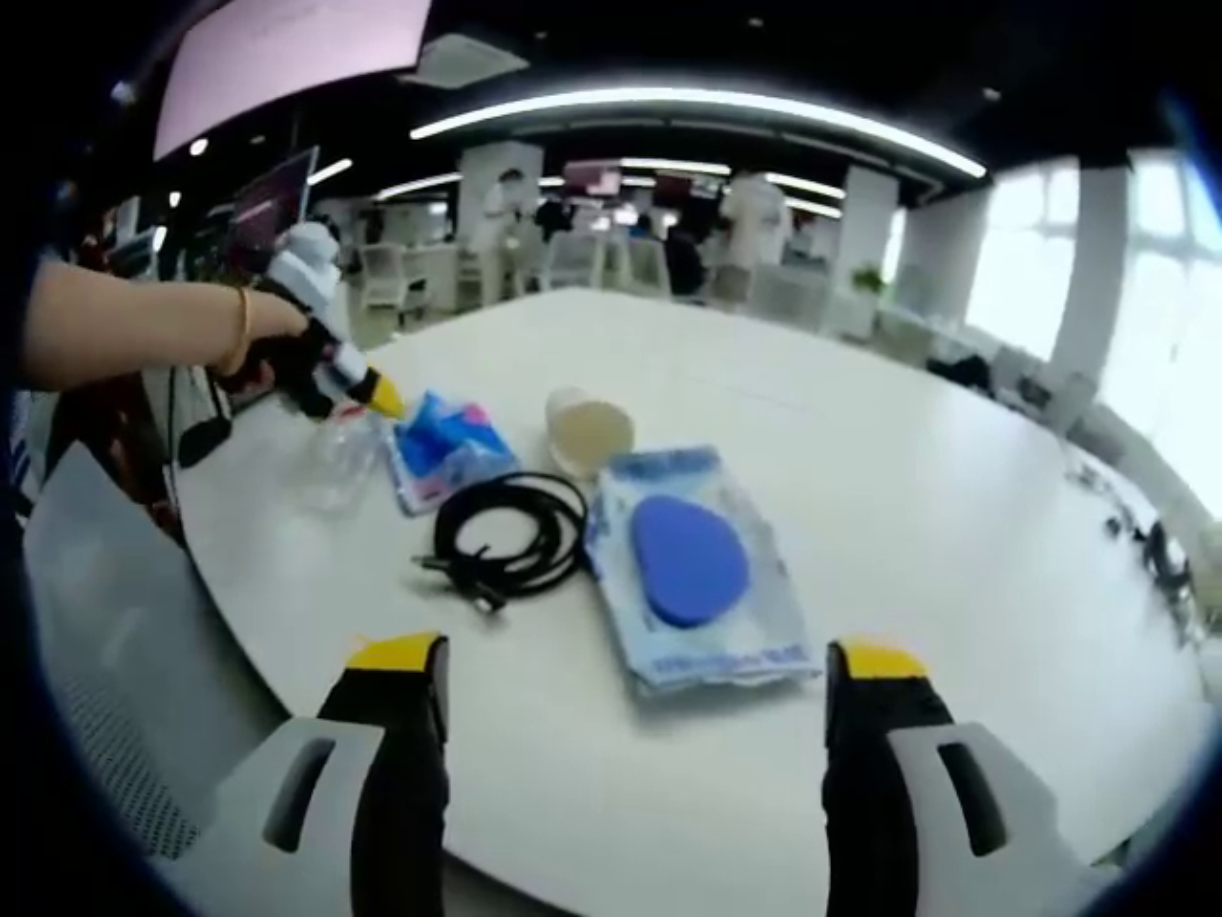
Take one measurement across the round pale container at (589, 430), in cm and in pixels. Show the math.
True size ≈ 6.5 cm
Opposite edges: (549, 451), (614, 405)
Size in pixels = √((614 - 549)² + (451 - 405)²) = 80 px
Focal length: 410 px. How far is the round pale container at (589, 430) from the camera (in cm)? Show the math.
Distance from the camera = focal length · true size / size in pixels = 410 · 6.5 / 80 = 33.3 cm
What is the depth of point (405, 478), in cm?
30.6
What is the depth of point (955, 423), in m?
0.59
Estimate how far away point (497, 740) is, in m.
0.15
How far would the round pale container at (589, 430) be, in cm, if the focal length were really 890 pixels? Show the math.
Distance from the camera = focal length · true size / size in pixels = 890 · 6.5 / 80 = 72.3 cm
